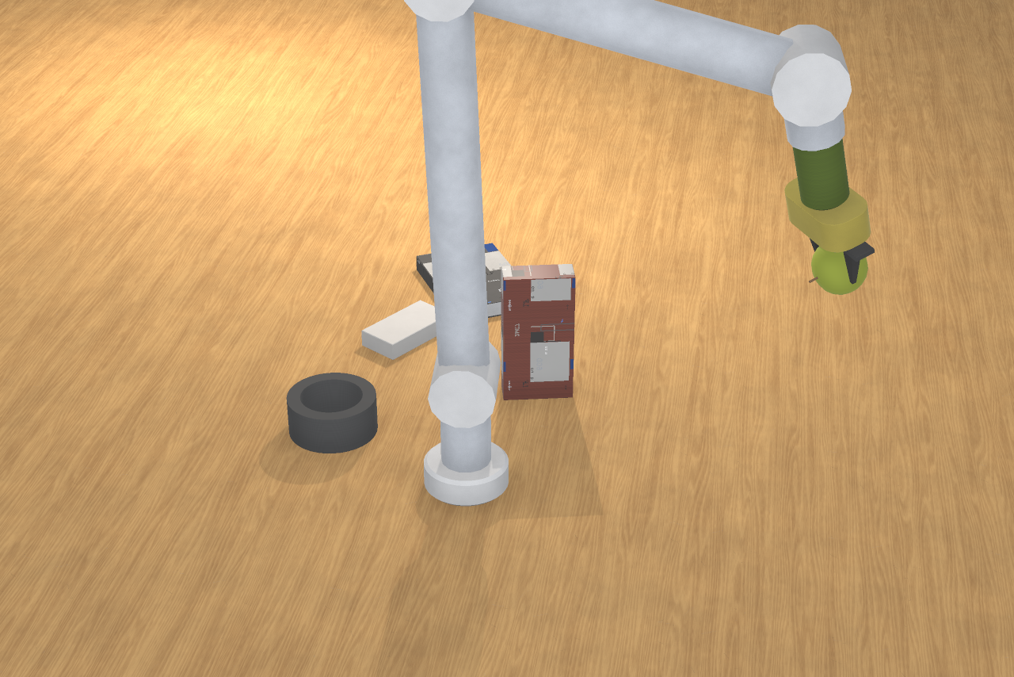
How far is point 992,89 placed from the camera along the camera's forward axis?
301.6 centimetres

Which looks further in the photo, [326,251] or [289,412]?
[326,251]

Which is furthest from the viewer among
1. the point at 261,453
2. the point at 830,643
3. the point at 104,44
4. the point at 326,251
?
the point at 104,44

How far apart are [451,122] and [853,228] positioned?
421mm

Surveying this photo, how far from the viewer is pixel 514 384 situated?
208.1 cm

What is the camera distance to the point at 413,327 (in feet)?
7.239

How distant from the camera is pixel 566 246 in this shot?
2.467 meters

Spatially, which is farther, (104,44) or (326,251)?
(104,44)

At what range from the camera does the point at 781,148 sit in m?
2.783

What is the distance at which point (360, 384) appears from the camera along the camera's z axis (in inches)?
80.03

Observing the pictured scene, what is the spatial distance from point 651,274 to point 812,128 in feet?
2.581

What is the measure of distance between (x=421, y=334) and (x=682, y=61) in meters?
0.718

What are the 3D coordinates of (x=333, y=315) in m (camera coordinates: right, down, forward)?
(-0.240, -0.032, 2.284)

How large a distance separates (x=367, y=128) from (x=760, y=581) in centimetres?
135.1

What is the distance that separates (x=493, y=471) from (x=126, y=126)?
1.275 meters

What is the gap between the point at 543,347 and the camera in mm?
2057

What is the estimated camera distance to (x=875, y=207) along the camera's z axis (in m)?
2.585

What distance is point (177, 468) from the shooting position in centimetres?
196.0

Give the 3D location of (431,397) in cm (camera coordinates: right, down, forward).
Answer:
(-8.4, 6.5, 183.0)

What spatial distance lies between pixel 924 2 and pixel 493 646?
87.04 inches

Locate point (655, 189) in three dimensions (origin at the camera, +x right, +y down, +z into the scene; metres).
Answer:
(0.237, -0.238, 2.643)

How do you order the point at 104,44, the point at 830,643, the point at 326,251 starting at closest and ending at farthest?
the point at 830,643, the point at 326,251, the point at 104,44

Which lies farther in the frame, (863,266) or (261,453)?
(261,453)
